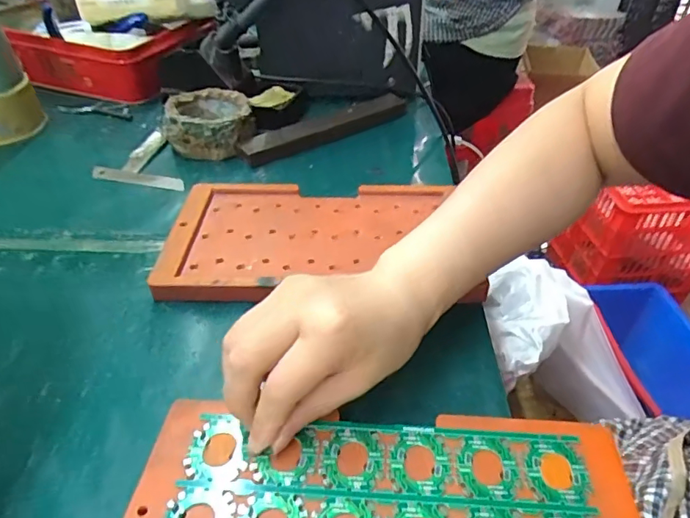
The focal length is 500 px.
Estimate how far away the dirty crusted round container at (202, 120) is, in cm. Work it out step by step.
Opposite edges: (161, 124), (255, 124)
Real size ≈ 9.5 cm
Size in pixels = 255 - 161 = 94 px
Depth = focal length · real size / size in pixels = 500 · 9.5 / 94 = 50.5 cm
